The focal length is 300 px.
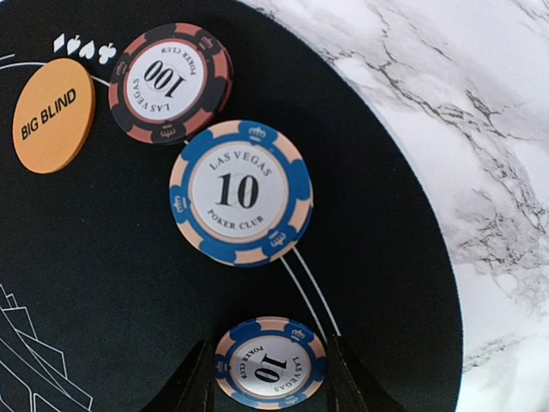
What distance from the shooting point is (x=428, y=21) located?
0.291 feet

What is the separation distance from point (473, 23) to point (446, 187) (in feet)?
0.242

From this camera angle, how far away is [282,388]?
0.090m

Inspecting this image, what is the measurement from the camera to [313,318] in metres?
0.094

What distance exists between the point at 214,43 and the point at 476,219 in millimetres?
109

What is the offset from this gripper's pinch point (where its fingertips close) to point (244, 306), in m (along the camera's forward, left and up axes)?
(0.002, 0.009, 0.017)

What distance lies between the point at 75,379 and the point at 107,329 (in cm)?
4.3

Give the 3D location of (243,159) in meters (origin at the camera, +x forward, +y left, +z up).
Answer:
(0.080, 0.007, 0.012)

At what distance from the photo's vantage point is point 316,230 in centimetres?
9.3

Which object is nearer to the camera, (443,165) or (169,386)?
(169,386)

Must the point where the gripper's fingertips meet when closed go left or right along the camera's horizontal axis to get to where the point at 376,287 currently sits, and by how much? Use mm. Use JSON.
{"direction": "right", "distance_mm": 35}

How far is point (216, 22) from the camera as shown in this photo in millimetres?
92

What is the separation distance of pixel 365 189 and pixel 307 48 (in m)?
0.051

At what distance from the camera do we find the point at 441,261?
90mm

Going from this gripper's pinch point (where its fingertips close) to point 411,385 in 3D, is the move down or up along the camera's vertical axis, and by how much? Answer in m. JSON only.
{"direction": "down", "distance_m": 0.021}

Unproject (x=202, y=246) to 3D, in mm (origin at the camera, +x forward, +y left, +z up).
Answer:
(82, 18, -12)

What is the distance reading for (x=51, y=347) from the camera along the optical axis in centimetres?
10.3

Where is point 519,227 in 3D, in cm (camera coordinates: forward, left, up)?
(9.0, -10.3, -0.9)

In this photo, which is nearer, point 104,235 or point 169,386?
point 169,386

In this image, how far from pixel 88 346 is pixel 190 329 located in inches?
2.04

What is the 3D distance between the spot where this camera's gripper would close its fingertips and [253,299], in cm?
2.1

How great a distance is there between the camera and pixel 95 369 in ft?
0.333

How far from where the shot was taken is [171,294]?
97 millimetres

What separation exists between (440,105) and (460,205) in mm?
37
